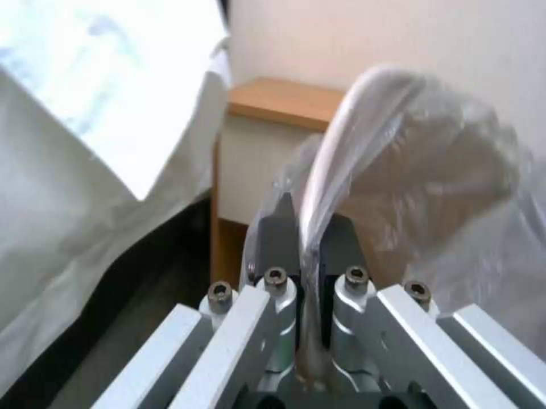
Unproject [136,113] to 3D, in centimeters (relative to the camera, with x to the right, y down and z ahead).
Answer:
(-9.5, -4.7, 19.2)

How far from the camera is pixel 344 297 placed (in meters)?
0.094

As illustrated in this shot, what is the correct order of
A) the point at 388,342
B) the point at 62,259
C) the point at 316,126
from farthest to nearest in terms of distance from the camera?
the point at 316,126 → the point at 62,259 → the point at 388,342

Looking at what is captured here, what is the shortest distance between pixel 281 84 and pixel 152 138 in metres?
0.524

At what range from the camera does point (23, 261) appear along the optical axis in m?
0.199

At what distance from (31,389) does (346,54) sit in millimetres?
733

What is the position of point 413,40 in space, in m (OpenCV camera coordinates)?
(0.332, -0.289, 0.654)

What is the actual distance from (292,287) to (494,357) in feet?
0.190

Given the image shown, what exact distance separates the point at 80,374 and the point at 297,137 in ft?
1.316

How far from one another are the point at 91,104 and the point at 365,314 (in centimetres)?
19.8

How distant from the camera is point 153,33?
19.4 cm

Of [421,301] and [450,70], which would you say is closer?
[421,301]

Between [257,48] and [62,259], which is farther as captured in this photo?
[257,48]

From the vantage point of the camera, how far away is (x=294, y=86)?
0.696 meters

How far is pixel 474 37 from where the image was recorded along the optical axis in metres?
0.626

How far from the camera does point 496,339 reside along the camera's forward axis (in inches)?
2.84

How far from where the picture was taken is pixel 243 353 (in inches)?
2.82

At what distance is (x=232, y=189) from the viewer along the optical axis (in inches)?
19.61

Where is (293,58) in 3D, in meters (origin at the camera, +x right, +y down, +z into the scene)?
(0.053, -0.285, 0.730)

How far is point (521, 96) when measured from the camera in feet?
2.089

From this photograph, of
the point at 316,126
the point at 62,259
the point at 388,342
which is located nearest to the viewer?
the point at 388,342

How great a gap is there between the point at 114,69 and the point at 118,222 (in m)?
0.153

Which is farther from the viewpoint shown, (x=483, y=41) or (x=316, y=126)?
(x=483, y=41)
